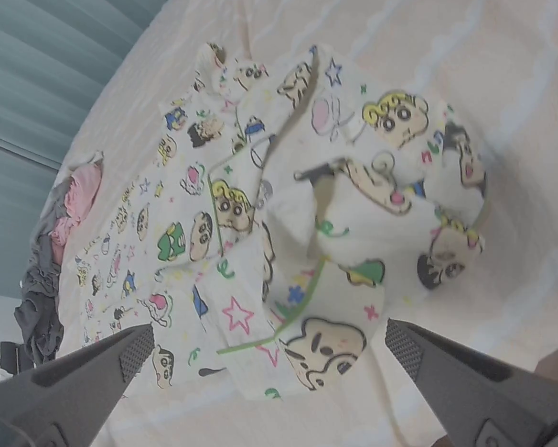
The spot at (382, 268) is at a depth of 13.8 cm.
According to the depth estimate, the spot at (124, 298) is 29.7 cm from the camera.
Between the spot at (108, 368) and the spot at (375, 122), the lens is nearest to the spot at (108, 368).
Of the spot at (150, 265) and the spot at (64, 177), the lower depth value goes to the spot at (150, 265).
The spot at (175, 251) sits 26.8 cm from the camera.
